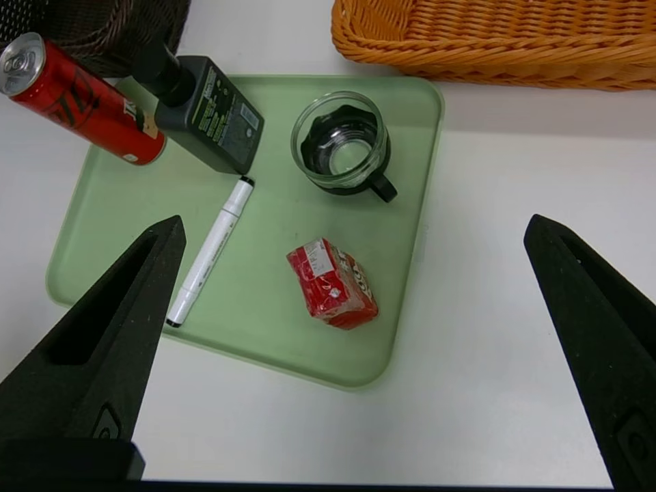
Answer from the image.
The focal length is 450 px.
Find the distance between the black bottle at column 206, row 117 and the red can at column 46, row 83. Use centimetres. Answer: 13 cm
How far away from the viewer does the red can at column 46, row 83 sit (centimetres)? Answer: 35 cm
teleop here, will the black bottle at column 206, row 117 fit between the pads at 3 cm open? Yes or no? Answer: no
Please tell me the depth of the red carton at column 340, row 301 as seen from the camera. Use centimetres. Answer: 27 cm
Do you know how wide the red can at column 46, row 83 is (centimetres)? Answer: 5 cm
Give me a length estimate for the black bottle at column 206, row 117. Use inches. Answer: 5 in
